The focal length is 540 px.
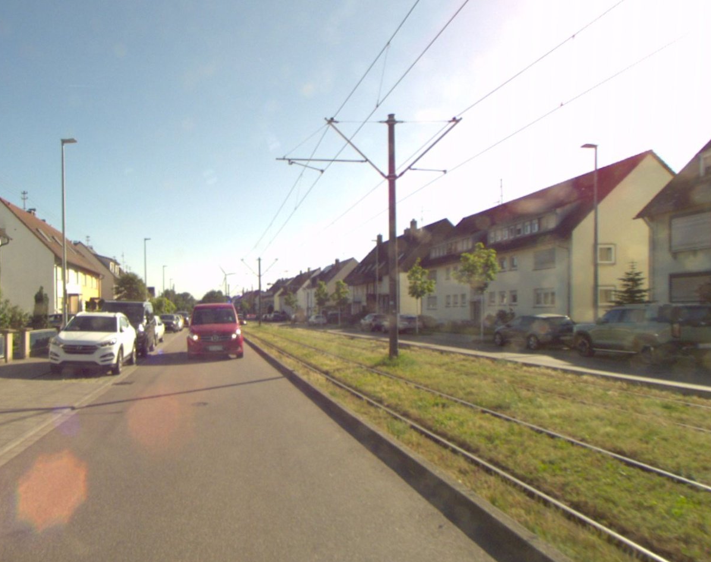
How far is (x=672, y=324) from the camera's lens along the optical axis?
1846 centimetres

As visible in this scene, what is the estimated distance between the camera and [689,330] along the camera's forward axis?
59.7 feet

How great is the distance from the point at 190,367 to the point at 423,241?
5507cm

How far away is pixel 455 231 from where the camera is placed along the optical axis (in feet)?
202

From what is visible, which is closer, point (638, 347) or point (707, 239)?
point (638, 347)

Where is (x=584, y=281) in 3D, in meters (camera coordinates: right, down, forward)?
(13.35, 0.24, 39.58)

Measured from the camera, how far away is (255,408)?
8.95m

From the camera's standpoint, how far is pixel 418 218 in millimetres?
74767

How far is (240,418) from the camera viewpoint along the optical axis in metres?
8.10

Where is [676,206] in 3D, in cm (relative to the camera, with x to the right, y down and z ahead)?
(1434, -334, 3155)

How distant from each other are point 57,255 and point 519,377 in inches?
1434

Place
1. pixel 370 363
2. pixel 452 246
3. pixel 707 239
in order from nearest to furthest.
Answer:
pixel 370 363 < pixel 707 239 < pixel 452 246

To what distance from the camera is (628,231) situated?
40529mm

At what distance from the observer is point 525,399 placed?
34.1 feet

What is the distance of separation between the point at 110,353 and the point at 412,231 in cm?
6421

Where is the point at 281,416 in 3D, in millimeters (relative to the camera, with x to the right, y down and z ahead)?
(-1212, 2108, 8270)

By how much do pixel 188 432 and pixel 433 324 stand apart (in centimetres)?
4050

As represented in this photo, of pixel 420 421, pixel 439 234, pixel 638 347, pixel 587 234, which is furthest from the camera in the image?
pixel 439 234

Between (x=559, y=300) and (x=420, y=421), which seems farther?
(x=559, y=300)

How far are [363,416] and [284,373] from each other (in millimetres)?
5598

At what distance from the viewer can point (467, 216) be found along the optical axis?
6302 centimetres

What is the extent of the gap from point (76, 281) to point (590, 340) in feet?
130
